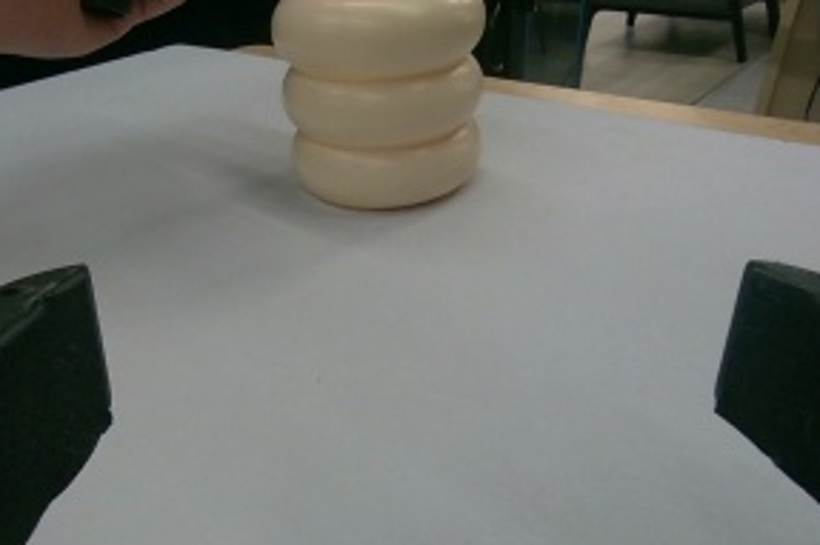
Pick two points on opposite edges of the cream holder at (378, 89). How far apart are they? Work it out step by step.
True size ≈ 9.6 cm
Edge pixels: (284, 91), (481, 91)
Apparent size = 481 - 284 = 197 px
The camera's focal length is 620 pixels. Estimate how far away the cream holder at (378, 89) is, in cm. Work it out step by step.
Distance = focal length * true size / apparent size = 620 * 9.6 / 197 = 30.2 cm
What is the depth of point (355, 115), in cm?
28.7
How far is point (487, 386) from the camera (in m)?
0.205
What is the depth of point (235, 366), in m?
0.223
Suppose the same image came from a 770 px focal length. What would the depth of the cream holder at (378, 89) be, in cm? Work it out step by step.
Distance = focal length * true size / apparent size = 770 * 9.6 / 197 = 37.5 cm
